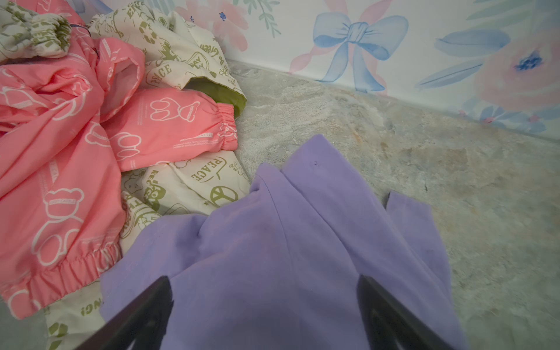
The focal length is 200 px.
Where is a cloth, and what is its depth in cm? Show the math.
Pixel: (183, 52)
Opposite edges: (89, 26), (230, 72)
Span in the image = sqrt((230 - 89)**2 + (72 - 26)**2) = 148 px
Real span ~ 25.0 cm
Distance = focal length * real span / span in the image = 200 * 25.0 / 148 = 33.8 cm
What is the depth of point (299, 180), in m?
0.187
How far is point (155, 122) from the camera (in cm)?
25.7
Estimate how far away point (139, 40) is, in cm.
31.6
